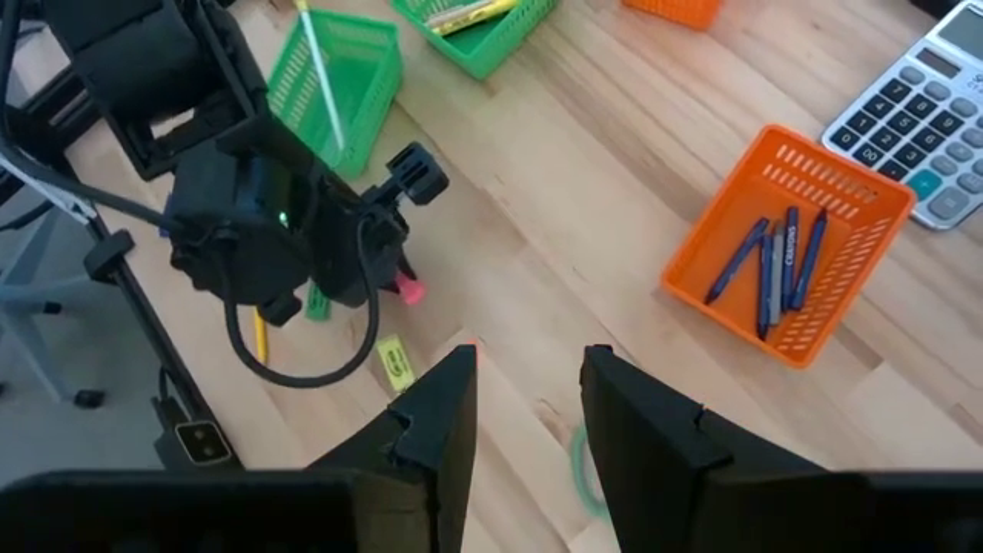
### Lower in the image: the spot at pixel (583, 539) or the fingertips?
the spot at pixel (583, 539)

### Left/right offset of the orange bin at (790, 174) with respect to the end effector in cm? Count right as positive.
23.3

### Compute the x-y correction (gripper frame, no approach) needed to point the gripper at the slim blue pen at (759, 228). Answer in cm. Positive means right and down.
21.1, 4.7

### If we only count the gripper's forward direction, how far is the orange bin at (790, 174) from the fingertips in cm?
30.8

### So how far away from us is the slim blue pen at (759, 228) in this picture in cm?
40.6

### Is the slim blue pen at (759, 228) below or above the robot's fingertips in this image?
above

